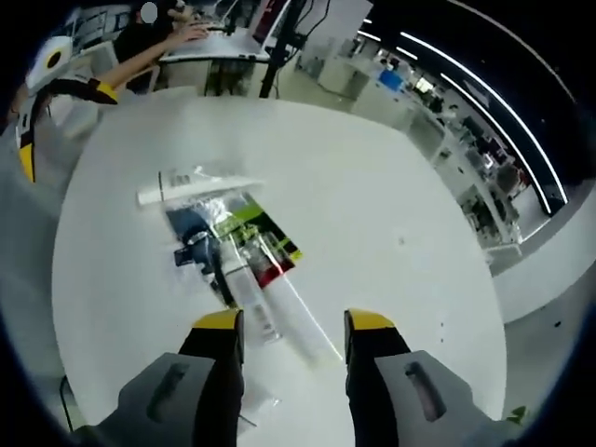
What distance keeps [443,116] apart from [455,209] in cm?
445.2

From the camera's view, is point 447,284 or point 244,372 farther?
point 447,284

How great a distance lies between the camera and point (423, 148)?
4.558ft

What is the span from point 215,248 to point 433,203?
2.020 feet

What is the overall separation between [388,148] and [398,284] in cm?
48.6

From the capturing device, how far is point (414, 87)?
3.116 m

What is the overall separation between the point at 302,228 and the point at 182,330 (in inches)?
8.08

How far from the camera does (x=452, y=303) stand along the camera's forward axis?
0.322 meters

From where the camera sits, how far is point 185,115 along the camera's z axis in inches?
13.03

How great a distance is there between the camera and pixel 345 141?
0.481 m

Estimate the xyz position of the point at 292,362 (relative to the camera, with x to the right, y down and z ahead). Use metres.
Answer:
(-0.002, 0.155, 0.182)

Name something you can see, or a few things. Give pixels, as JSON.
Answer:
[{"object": "green-and-dark sachet", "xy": [255, 237]}]

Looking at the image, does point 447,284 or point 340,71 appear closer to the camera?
point 447,284

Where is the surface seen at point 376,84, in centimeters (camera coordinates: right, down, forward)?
(108.5, -186.1, 196.4)

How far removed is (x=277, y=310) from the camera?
0.210 metres

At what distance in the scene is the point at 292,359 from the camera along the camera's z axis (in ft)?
0.603

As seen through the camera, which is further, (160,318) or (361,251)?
(361,251)

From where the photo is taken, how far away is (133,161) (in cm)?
23.4
